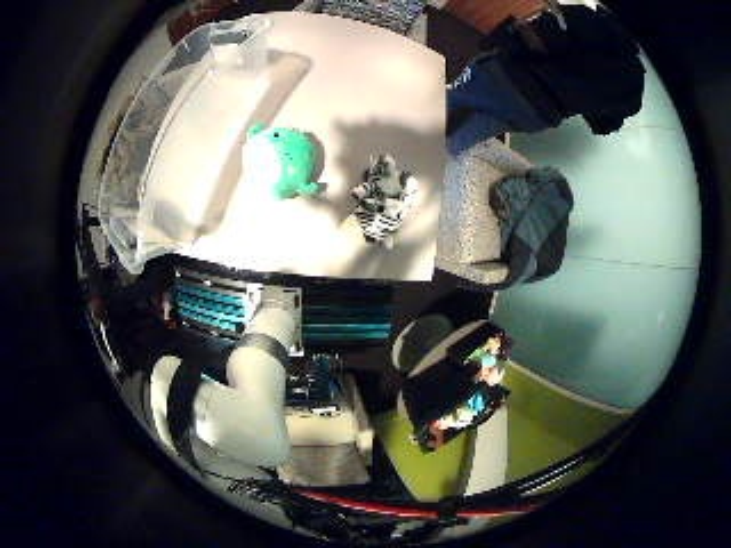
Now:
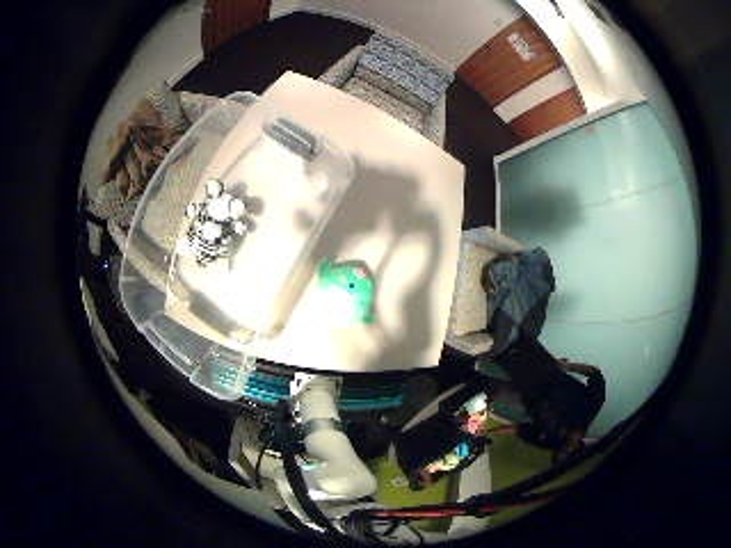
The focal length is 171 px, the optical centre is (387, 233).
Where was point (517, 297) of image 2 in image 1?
[532, 221]
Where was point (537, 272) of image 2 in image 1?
[553, 192]
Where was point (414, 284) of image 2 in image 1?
hidden
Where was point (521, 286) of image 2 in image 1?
[536, 208]
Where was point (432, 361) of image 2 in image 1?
[424, 276]
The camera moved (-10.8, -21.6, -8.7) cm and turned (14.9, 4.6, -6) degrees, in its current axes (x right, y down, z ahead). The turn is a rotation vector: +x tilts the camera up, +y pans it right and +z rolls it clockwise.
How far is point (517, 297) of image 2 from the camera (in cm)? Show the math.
Same point in image 1: (532, 221)
Lens distortion: too large to triangulate
Estimated depth ~ 104.5 cm
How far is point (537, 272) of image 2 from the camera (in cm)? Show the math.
Same point in image 1: (553, 192)
Lens distortion: too large to triangulate
Estimated depth ~ 99.6 cm
